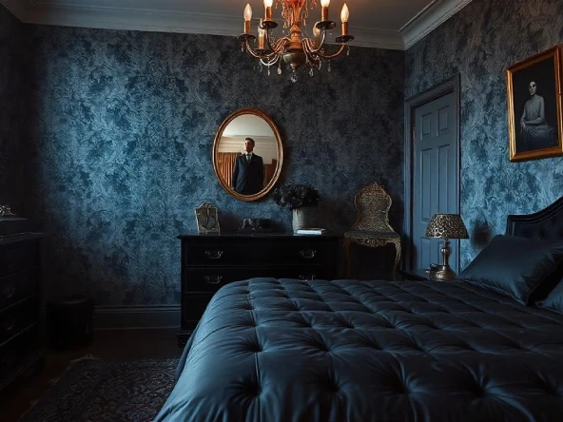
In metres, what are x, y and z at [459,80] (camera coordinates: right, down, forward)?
(1.39, -1.03, 3.54)

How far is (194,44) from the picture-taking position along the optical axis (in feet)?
12.9

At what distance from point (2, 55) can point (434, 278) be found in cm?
363

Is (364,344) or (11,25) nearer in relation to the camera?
(364,344)

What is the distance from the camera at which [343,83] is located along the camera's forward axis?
4229 mm

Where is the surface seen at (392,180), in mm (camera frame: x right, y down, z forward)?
(1070, -300, 4343)

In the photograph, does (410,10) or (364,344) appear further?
(410,10)

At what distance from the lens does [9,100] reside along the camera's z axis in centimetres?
340

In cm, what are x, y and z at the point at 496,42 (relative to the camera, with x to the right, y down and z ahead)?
(147, -116, 311)

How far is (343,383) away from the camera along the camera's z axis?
1.16 metres

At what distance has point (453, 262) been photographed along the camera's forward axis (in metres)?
3.61

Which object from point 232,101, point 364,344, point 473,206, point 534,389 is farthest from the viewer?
point 232,101

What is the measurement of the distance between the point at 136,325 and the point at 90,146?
1.63m

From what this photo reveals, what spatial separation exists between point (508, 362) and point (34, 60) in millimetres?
4049

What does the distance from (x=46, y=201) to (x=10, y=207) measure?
13.1 inches

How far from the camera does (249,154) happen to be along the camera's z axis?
4.05 m

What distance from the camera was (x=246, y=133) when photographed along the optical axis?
404 cm

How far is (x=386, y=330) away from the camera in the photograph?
1.53m

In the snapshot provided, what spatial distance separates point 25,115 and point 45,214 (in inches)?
33.9

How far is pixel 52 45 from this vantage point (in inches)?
146

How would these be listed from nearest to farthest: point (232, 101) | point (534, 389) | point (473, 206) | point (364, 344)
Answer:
point (534, 389)
point (364, 344)
point (473, 206)
point (232, 101)

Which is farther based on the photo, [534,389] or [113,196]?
[113,196]

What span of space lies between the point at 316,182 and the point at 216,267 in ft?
4.34
